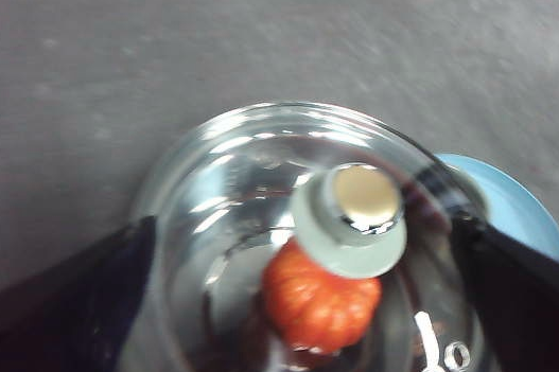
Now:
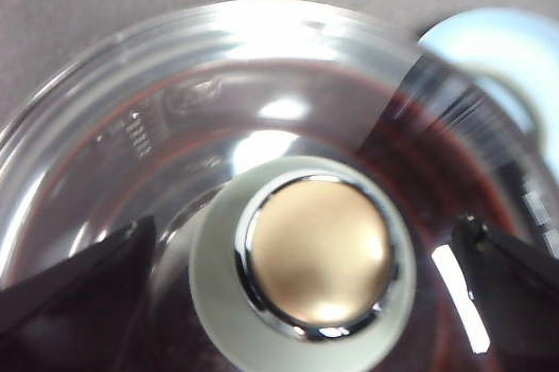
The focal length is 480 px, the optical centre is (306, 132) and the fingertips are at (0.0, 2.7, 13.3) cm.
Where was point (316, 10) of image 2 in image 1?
[358, 115]
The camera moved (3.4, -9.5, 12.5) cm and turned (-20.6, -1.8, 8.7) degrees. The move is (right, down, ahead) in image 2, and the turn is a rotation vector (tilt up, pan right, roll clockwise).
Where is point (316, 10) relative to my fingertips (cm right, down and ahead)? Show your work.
Match in image 1: (358, 115)
Lens distortion: small
Without the rotation = (358, 115) rotated by (20.6, 1.8, -8.7) degrees = (361, -78)
Disparity in y = -78 − 10 = -88 px
Pixels from centre = -78 − 132 = -210 px
Depth = (focal length × move down − pixels from centre × move ahead) / disparity = (480 × (-9.5) − (-210) × 12.5) / (-88) = (-4560 − (-2625)) / (-88) = -1935 / (-88) = 22.0 cm
Right of the camera = (x − centre x) × depth / focal length = (316 − 306) × 22.0 / 480 = 0.5 cm
Down from the camera = (y − centre y) × depth / focal length = (10 − 132) × 22.0 / 480 = -5.6 cm
From the fingertips = (right, down, depth) − fingertips = (0.5, -5.6, 22.0) − (0.0, 2.7, 13.3) = (0.5, -8.3, 8.7) cm
Between the fingers? no
